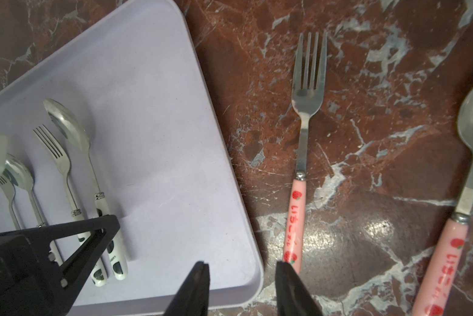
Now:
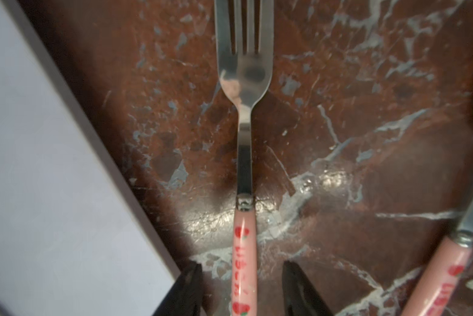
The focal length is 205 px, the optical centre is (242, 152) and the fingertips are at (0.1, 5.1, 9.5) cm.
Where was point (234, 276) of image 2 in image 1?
[288, 229]
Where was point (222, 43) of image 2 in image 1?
[296, 82]
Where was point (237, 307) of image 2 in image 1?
[288, 255]
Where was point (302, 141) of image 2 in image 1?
[340, 141]
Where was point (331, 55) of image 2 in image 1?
[359, 91]
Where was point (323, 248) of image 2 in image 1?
[353, 221]
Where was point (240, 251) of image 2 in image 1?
[295, 209]
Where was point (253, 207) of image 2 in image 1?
[305, 181]
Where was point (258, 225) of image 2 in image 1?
[307, 196]
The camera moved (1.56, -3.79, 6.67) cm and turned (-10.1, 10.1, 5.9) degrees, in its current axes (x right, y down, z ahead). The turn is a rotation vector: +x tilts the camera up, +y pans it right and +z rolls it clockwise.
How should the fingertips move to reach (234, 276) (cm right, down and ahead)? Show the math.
Same point in image 1: (288, 229)
Lens distortion: small
Corrected for the turn = (288, 229) rotated by (10.1, -10.1, -5.9) degrees = (255, 186)
Disparity in y = 186 - 276 = -90 px
Pixels from centre = 186 - 152 = 34 px
Depth = (focal length · move down - pixels from centre · move ahead) / disparity = (205 · (-3.79) - 34 · 6.67) / (-90) = (-776.95 - 226.78) / (-90) = -1003.73 / (-90) = 11.2 cm
Right of the camera ≈ -0.4 cm
Down from the camera ≈ 6.4 cm
From the fingertips = (right, down, depth) - fingertips = (-0.4, 6.4, 11.2) - (0.1, 5.1, 9.5) = (-0.5, 1.3, 1.7) cm
Between the fingers? maybe
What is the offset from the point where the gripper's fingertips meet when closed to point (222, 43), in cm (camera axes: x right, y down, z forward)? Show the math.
Same point in image 1: (296, 82)
Lens distortion: small
Corrected for the turn = (296, 82) rotated by (10.1, -10.1, -5.9) degrees = (252, 38)
Disparity in x = 252 - 222 = 30 px
Pixels from centre = 252 - 242 = 10 px
Depth = (focal length · move right - pixels from centre · move ahead) / disparity = (205 · 1.56 - 10 · 6.67) / 30 = (319.8 - 66.7) / 30 = 253.1 / 30 = 8.4 cm
Right of the camera ≈ -0.8 cm
Down from the camera ≈ -4.2 cm
From the fingertips = (right, down, depth) - fingertips = (-0.8, -4.2, 8.4) - (0.1, 5.1, 9.5) = (-0.9, -9.3, -1.1) cm
Between the fingers? no
